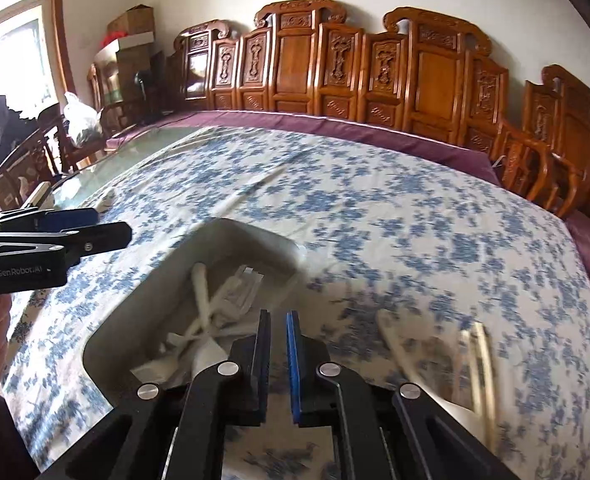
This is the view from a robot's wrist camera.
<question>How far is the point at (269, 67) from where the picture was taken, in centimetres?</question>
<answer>116.6 cm.</answer>
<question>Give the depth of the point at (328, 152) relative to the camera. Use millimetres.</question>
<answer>527 mm.</answer>
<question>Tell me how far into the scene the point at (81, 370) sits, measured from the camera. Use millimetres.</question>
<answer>175 mm.</answer>
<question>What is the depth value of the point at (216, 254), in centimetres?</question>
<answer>28.8 cm.</answer>
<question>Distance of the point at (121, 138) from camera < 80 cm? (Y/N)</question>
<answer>N.</answer>
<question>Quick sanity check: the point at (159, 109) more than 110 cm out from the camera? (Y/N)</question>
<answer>Y.</answer>
